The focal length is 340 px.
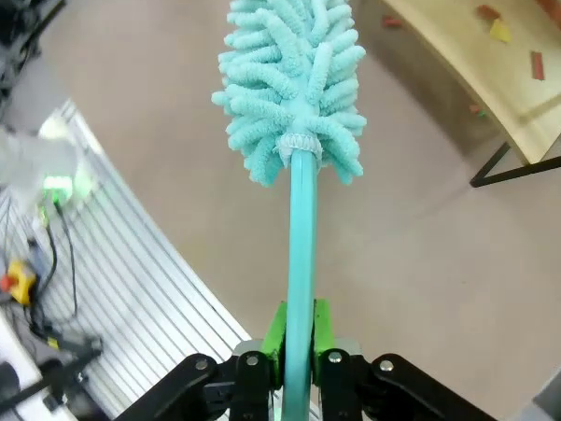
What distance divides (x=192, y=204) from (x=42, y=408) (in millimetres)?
695

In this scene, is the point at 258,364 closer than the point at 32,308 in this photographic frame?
Yes

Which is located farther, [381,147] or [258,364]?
[381,147]

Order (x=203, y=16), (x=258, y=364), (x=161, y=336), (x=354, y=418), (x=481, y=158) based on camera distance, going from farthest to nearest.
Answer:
1. (x=161, y=336)
2. (x=203, y=16)
3. (x=481, y=158)
4. (x=258, y=364)
5. (x=354, y=418)

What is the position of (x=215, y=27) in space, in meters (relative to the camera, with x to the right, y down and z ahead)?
(-0.105, -0.301, 0.499)

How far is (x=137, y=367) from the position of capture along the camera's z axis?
671 millimetres

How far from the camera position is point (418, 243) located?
43.9 cm

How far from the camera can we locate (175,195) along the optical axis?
0.513 m

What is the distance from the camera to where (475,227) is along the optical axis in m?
0.421

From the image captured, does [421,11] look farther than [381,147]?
No

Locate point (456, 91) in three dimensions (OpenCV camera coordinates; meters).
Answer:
(0.254, -0.174, 0.427)

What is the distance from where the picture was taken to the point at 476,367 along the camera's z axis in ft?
1.360

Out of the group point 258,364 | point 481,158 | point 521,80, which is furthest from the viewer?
point 481,158

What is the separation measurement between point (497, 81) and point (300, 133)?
0.297 meters

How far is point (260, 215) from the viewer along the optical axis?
0.485 metres

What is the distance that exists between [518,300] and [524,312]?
24mm

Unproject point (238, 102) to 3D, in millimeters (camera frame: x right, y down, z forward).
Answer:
(-17, -43, 131)

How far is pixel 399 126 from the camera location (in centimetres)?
44.5

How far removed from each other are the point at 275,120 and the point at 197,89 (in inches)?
16.78

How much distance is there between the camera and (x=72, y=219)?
0.696 metres

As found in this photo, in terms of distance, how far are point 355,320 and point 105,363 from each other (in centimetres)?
60.8

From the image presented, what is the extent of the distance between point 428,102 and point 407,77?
4.6cm

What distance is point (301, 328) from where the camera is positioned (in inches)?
4.54
